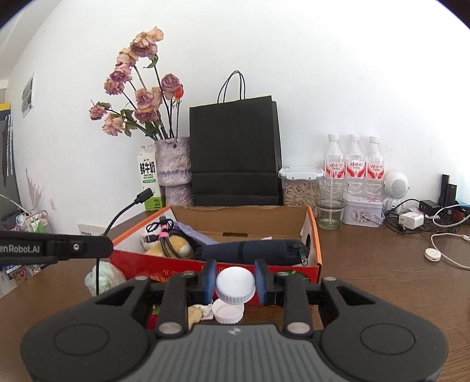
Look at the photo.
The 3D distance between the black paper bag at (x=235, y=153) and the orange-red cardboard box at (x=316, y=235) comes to 35 cm.
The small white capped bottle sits 12 cm from the camera.
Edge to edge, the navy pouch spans 3 cm.
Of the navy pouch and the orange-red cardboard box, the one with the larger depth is the orange-red cardboard box.
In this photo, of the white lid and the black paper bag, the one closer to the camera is the white lid.
